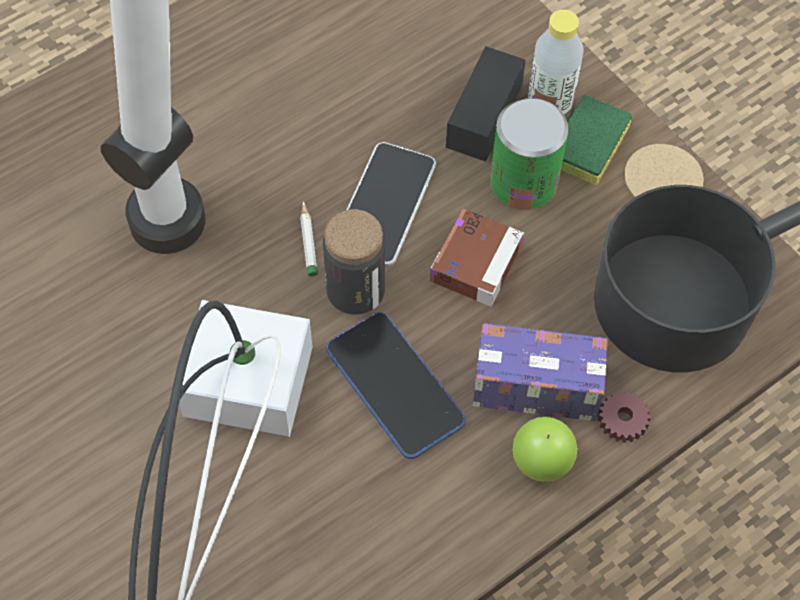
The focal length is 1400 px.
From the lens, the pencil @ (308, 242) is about 1.49 m away.
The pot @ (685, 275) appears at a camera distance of 1.48 m.
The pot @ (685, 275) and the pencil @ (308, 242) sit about 0.40 m from each other.
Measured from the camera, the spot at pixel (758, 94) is 2.45 m away.
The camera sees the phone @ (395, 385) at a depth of 1.41 m.
